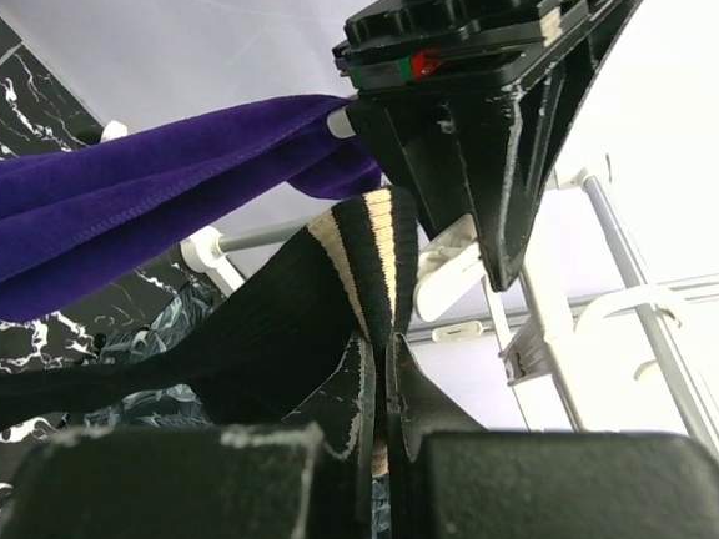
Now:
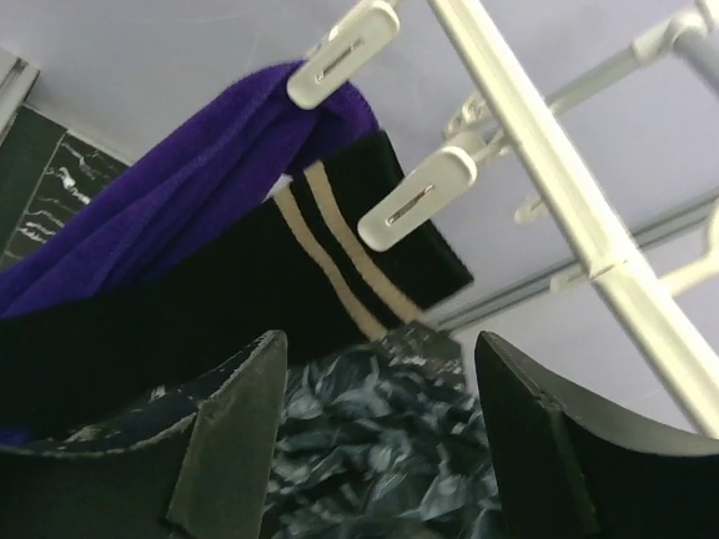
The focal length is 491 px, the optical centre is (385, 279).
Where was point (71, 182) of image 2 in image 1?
[13, 96]
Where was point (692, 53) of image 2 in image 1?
[594, 194]
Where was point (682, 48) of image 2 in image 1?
[588, 188]
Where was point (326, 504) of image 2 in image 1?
hidden
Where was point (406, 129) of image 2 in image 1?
hidden
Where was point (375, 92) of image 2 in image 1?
hidden
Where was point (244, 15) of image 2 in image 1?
[249, 14]
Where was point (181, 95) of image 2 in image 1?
[158, 56]
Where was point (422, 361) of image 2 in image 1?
hidden
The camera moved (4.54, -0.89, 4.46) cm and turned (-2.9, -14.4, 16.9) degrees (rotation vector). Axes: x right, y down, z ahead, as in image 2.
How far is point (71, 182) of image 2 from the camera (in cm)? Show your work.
In image 1: (13, 96)
Lens distortion: small
Corrected for the turn = (13, 96) rotated by (2.9, 14.4, -16.9) degrees = (141, 182)
Disparity in x = 141 - 71 = 70 px
Pixels from centre = 141 - 385 = -244 px
Depth = (focal length * move right - pixels from centre * move ahead) / disparity = (491 * 4.54 - (-244) * 4.46) / 70 = (2229.14 - (-1088.24)) / 70 = 3317.38 / 70 = 47.4 cm
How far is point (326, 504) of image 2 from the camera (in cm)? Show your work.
In image 1: hidden, so can't triangulate
Depth: about 45.9 cm
